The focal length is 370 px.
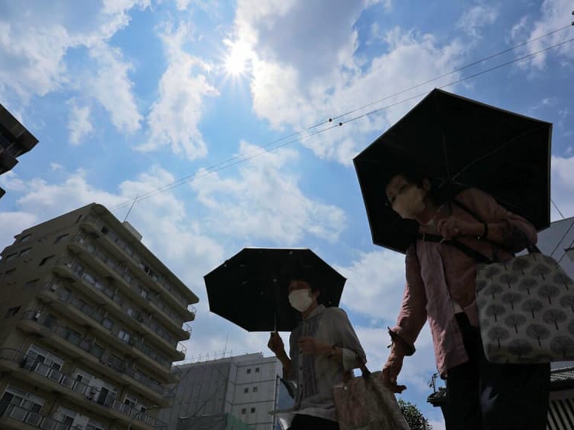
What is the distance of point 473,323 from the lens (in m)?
2.21

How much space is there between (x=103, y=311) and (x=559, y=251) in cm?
3350

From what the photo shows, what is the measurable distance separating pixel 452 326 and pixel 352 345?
1.62 m

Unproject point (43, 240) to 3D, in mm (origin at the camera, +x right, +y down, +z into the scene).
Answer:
(-20897, 2172, 32180)

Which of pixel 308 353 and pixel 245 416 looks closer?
pixel 308 353

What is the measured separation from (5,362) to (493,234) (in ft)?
91.6

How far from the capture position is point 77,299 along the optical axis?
28.1 metres

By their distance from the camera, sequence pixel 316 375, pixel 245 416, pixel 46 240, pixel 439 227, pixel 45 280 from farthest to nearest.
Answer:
pixel 245 416 → pixel 46 240 → pixel 45 280 → pixel 316 375 → pixel 439 227

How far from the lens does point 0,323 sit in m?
25.0

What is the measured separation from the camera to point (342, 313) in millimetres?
4175

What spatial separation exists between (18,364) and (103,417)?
8.01 meters

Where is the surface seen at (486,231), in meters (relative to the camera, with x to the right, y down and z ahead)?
(1.26, 0.11, 2.33)

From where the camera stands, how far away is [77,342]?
26.7 metres

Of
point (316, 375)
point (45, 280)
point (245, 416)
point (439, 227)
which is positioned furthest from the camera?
point (245, 416)

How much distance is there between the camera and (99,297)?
29352 mm

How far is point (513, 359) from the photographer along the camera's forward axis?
1.78 metres

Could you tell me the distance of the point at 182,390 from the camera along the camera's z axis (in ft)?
172

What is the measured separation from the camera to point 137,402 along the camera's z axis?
31.1 m

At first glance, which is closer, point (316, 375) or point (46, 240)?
point (316, 375)

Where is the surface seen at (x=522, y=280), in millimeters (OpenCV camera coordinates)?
(1284, 359, 1998)

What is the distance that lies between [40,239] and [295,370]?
35.8 m

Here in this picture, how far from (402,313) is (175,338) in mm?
38551

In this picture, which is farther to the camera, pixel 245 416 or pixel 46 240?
pixel 245 416
